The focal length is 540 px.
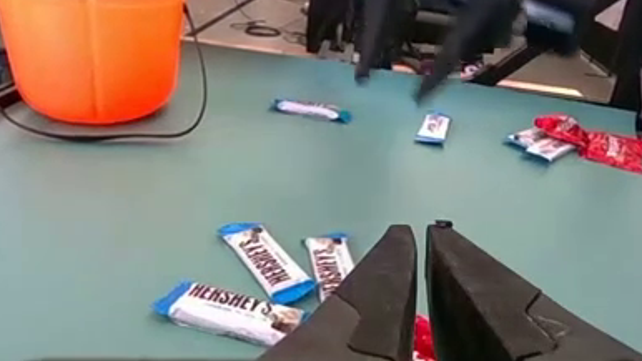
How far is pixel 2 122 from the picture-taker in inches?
20.82

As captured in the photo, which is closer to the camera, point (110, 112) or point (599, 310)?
point (599, 310)

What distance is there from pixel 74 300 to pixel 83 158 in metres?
0.19

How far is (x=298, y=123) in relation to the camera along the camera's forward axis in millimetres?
593

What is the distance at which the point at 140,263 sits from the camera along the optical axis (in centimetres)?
36.1

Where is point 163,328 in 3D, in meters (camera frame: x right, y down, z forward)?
(-0.086, 0.082, 0.313)

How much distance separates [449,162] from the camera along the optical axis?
21.42 inches

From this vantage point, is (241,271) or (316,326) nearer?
(316,326)

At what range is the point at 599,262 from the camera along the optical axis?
0.41m

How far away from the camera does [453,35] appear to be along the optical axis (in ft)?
1.01

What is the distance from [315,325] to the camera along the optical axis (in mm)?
66

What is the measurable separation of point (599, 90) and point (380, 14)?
63.1 centimetres

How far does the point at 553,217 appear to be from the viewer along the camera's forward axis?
466 millimetres

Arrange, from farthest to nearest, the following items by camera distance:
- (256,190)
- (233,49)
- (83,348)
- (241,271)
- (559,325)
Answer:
(233,49) > (256,190) > (241,271) > (83,348) > (559,325)

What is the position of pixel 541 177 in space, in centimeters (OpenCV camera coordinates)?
(22.6, -0.3, 53.4)

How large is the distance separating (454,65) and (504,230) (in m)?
0.18

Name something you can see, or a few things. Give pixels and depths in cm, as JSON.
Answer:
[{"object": "bars", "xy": [271, 262], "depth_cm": 36.5}]

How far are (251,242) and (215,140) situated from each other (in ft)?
0.59
